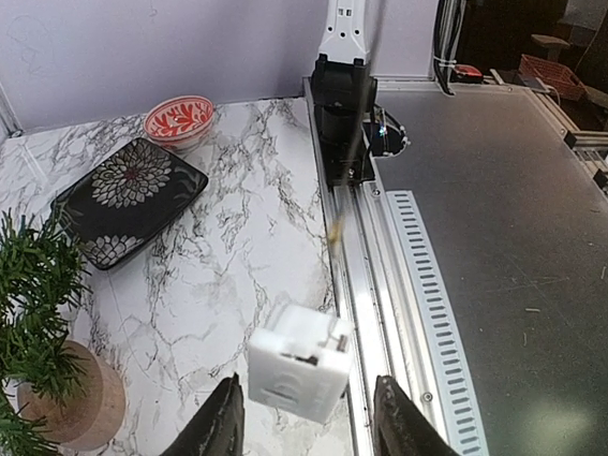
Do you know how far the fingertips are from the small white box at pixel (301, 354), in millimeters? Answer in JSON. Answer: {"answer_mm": 24}
